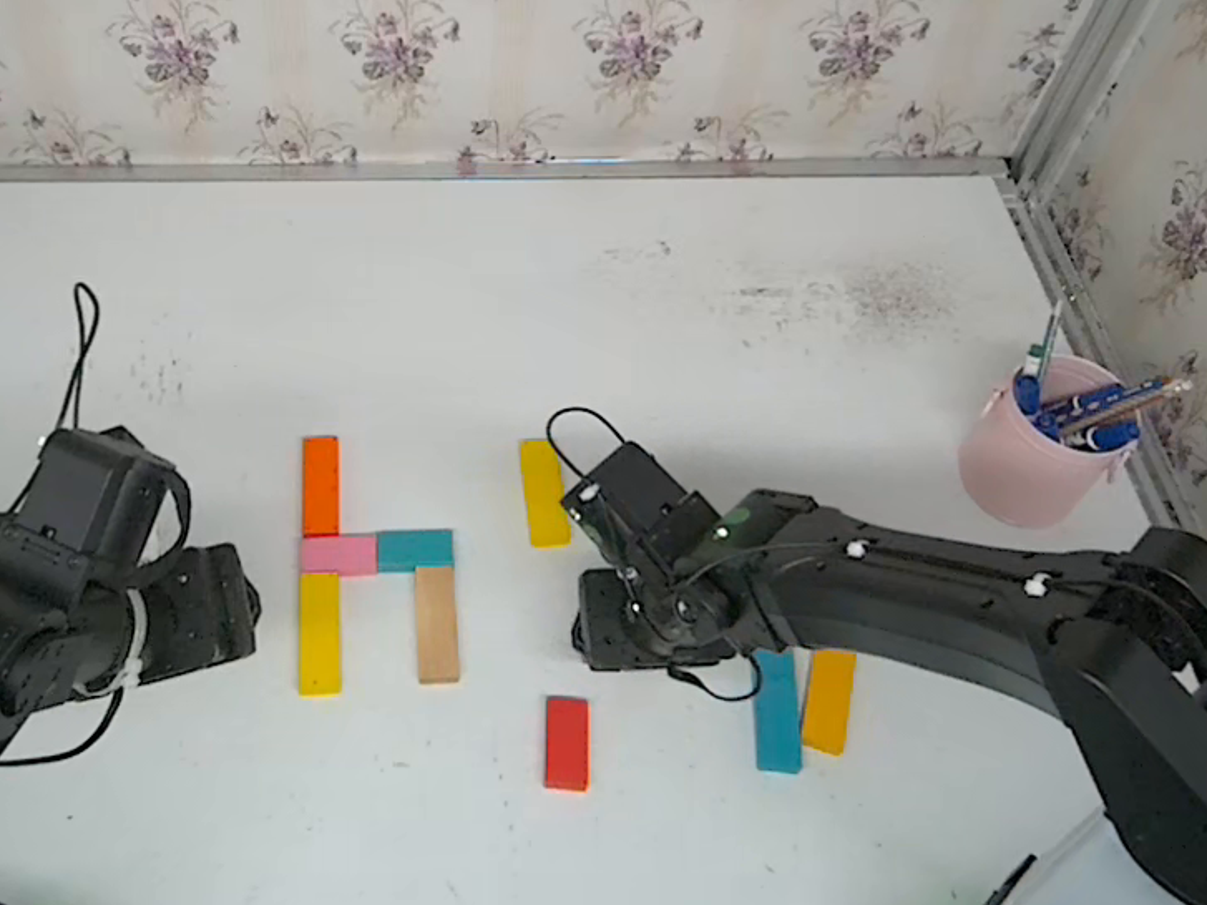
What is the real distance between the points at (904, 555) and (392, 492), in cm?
48.7
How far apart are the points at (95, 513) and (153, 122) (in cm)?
70.0
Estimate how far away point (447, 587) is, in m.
0.946
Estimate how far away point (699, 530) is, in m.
0.724
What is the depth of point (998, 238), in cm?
120.3
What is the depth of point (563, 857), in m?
0.834
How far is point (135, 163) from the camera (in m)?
1.255
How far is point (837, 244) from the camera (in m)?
1.189
